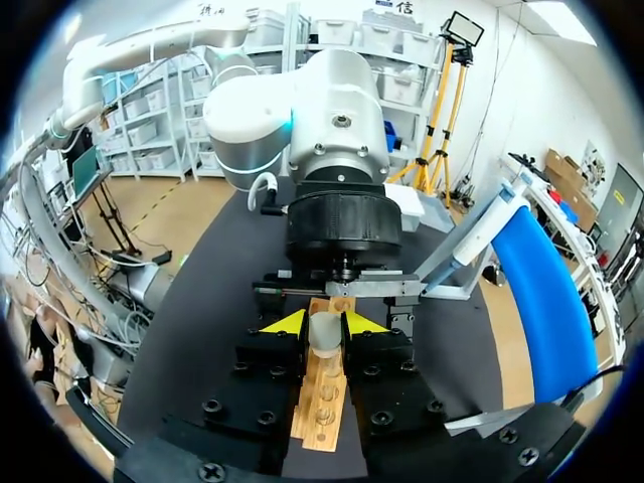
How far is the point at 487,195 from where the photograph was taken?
233 mm

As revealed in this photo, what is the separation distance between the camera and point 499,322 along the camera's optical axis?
1.072 metres

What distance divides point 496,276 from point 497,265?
110 mm

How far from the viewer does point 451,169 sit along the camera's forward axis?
210.5 cm

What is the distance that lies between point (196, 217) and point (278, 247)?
1623 millimetres

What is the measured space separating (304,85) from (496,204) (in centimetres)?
25.3

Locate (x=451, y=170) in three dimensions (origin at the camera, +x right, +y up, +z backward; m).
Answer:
(1.475, 0.763, -2.116)

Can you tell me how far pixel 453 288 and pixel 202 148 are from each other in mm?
2732

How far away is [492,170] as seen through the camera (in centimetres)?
198.6

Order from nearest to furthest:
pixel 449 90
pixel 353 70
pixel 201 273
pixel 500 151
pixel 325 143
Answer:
pixel 325 143
pixel 353 70
pixel 201 273
pixel 449 90
pixel 500 151

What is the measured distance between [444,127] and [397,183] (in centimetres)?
83.5

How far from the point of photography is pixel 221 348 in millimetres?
284

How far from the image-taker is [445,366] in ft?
0.901

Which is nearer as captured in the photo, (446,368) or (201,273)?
(446,368)

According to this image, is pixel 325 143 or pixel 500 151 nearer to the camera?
pixel 325 143

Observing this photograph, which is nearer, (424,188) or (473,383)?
(473,383)

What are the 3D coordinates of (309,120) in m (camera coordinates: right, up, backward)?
(-0.015, 0.101, -0.167)

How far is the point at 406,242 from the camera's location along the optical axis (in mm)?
503

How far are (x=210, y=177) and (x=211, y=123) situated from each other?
244.5cm

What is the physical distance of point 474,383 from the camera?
23.9 cm

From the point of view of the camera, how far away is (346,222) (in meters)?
0.098

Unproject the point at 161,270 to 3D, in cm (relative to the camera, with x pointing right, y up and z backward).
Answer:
(-89.9, -19.1, -89.0)

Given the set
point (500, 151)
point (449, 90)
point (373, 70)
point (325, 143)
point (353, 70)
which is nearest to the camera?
point (325, 143)
